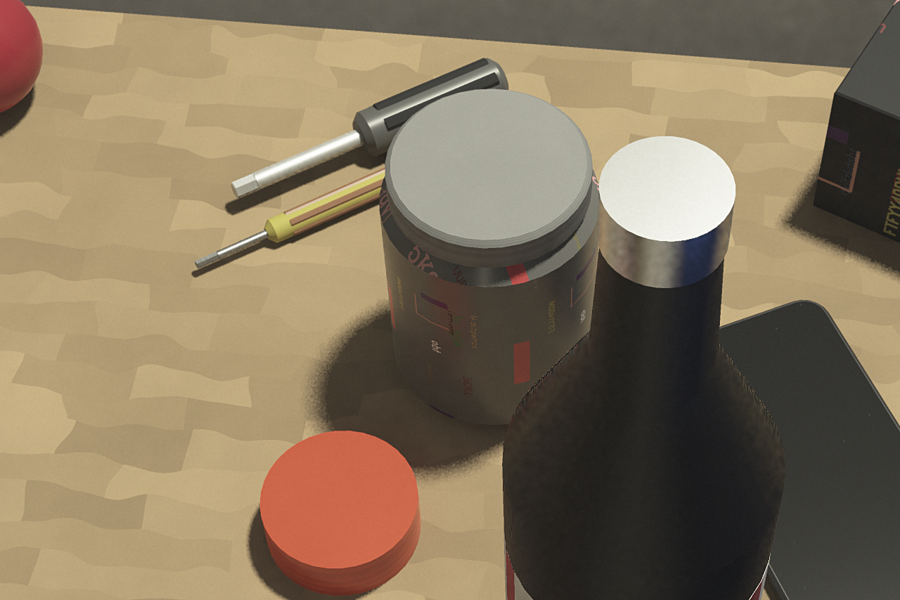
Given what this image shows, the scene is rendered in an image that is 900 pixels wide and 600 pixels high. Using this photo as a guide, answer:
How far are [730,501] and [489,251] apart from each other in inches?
7.40

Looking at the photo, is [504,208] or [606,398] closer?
[606,398]

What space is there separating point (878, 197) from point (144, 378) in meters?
0.305

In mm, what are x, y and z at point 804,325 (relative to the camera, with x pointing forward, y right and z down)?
(751, 140, 10)

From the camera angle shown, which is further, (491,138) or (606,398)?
(491,138)

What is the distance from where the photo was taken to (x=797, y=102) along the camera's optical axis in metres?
0.831

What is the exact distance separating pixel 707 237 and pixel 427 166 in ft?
0.868

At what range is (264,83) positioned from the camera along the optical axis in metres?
0.849

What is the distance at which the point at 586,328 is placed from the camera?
0.717m

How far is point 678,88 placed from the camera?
0.839 meters

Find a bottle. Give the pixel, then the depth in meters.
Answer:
(646, 411), 0.461 meters

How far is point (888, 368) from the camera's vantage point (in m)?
0.748

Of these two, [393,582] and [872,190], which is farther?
[872,190]

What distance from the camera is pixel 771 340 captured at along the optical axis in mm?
748

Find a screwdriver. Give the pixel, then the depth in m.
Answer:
(380,123), 0.806 m

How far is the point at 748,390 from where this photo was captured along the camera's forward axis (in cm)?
49.1

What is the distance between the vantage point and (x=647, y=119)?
2.718ft

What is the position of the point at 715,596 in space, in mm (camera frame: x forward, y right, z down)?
(503, 70, 79)

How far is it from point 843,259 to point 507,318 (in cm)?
17.7
